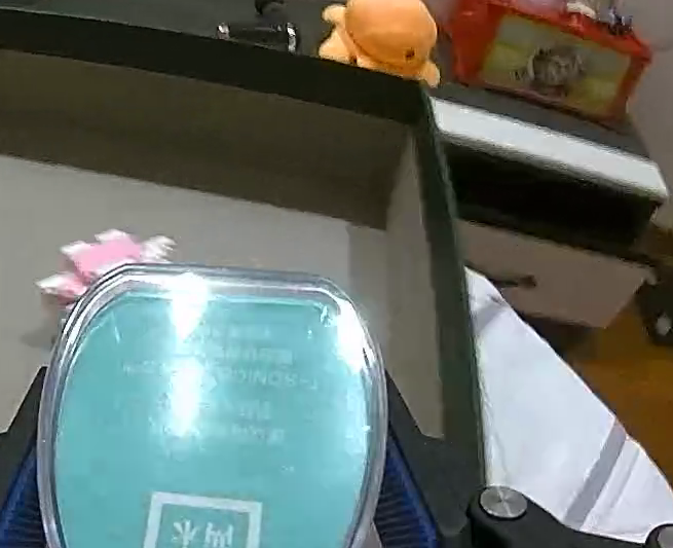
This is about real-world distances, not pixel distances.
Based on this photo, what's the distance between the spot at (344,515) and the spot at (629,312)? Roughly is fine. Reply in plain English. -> Taking depth into account, the spot at (344,515) and the spot at (629,312) are 142 cm apart.
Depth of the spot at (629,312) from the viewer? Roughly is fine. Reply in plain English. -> The camera depth at the spot at (629,312) is 133 cm.
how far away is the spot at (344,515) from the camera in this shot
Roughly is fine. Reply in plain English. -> The z-distance from the camera to the spot at (344,515) is 9 cm.
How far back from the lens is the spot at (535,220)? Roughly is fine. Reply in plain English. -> The depth of the spot at (535,220) is 98 cm.
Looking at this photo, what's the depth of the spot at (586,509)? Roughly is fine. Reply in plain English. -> Looking through the camera, the spot at (586,509) is about 19 cm away.
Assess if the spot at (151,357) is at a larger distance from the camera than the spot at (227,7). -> No
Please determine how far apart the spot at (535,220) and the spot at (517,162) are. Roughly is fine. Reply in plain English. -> Going straight from the spot at (535,220) to the spot at (517,162) covers 12 cm.
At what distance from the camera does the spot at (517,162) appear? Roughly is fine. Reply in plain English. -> The spot at (517,162) has a depth from the camera of 91 cm.
